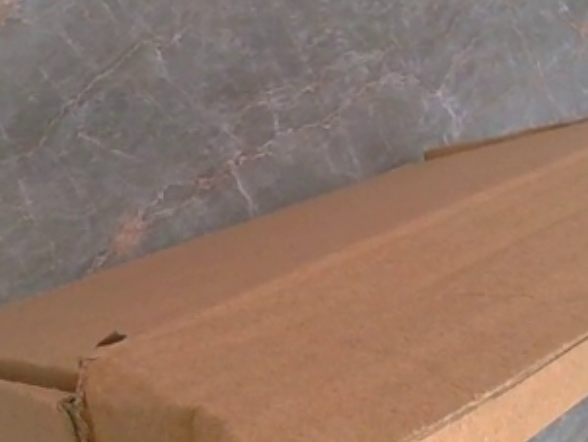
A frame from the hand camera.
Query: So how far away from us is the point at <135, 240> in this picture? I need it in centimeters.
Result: Somewhere near 30.5 centimeters.
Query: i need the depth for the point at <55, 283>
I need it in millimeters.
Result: It's about 281 millimeters away.
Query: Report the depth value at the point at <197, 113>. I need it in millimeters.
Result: Its depth is about 335 millimeters.
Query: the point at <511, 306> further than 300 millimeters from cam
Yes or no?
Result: no
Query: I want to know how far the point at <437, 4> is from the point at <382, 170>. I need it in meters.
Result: ~0.113 meters
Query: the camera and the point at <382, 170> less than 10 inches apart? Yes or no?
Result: no
